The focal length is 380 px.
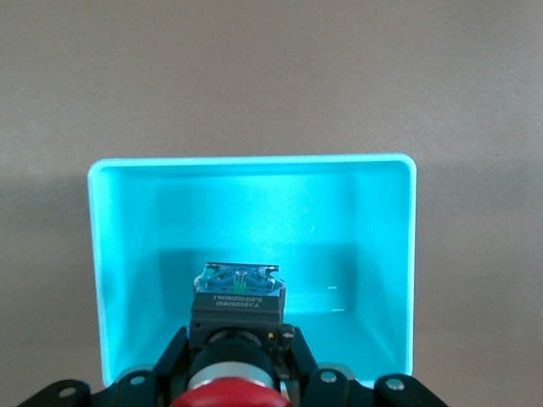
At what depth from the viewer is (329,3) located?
0.224 m

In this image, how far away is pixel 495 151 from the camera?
0.236 metres

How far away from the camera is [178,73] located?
22.5 centimetres

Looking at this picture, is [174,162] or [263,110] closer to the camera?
[174,162]

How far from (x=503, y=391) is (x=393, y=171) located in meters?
0.189

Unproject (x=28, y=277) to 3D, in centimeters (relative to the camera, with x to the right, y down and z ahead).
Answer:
(-15.6, 4.7, 23.5)

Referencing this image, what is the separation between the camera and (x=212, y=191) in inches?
9.18

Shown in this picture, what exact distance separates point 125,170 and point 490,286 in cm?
23.5

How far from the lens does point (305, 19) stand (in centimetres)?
22.4

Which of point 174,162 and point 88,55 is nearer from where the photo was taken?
point 174,162

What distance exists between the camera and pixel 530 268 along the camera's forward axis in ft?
0.804

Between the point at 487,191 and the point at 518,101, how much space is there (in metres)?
0.058

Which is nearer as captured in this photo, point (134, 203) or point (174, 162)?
point (174, 162)

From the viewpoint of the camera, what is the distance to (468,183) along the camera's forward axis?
238mm

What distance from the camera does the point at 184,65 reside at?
0.225m

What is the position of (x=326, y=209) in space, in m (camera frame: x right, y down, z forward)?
(0.034, 0.004, 0.236)

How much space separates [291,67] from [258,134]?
0.148 feet

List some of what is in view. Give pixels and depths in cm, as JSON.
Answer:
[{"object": "red button", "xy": [227, 406], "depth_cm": 10.1}]
